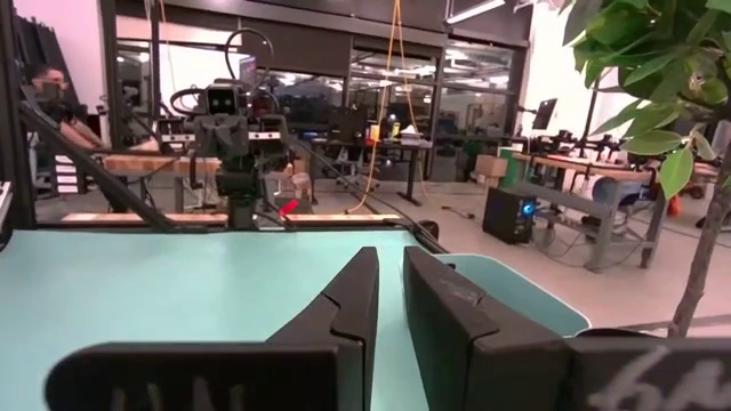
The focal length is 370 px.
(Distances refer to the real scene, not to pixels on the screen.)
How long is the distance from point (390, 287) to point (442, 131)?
15.962 feet

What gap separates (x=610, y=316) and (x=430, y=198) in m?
2.833

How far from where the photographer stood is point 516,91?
5.287 meters

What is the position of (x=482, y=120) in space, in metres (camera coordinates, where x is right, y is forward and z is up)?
(1.708, 5.273, 1.175)

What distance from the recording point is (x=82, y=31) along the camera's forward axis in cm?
335.3

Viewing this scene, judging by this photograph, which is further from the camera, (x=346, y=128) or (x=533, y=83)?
(x=533, y=83)

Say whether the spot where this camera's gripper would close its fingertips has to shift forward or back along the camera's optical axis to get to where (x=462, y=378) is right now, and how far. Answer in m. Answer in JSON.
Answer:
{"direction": "back", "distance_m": 0.045}

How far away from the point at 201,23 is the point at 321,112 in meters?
1.660

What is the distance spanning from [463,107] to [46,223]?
5.096 m

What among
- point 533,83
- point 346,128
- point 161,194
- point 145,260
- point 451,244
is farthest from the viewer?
point 533,83

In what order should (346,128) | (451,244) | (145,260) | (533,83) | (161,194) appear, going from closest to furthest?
(145,260) → (161,194) → (451,244) → (346,128) → (533,83)

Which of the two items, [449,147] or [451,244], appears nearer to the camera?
[451,244]

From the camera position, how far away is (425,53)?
478.6 centimetres

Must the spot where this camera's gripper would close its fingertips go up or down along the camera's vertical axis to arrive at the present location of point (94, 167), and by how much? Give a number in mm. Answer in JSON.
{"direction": "up", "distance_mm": 80}

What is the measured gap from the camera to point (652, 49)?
0.206 m

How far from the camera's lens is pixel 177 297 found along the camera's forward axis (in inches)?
19.13

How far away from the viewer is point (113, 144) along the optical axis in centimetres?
172.1

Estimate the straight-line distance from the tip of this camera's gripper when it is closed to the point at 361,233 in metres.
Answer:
0.683

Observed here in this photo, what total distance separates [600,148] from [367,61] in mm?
2791

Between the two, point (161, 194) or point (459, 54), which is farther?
point (459, 54)

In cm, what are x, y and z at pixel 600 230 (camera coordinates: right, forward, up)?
(190.6, 294.7, -21.9)

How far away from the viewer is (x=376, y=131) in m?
4.151

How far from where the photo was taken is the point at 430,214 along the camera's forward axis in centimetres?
415.6

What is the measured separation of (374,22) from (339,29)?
44.1 cm

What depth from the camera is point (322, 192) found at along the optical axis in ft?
14.331

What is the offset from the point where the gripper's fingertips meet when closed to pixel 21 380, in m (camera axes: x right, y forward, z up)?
(-0.314, 0.217, -0.140)

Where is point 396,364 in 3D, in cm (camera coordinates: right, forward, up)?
(3.6, 38.9, -17.1)
